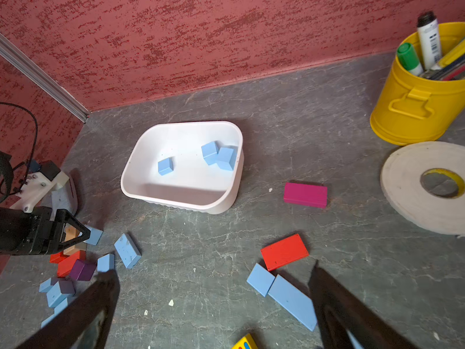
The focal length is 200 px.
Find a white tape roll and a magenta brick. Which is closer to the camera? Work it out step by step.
White tape roll: at (443, 187), depth ~ 26.0 cm
Magenta brick: at (305, 194), depth ~ 30.6 cm
Compare the depths: 26.0 < 30.6
Closer: white tape roll
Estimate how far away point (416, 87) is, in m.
0.229
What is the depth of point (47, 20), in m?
0.484
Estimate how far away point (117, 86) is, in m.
0.630
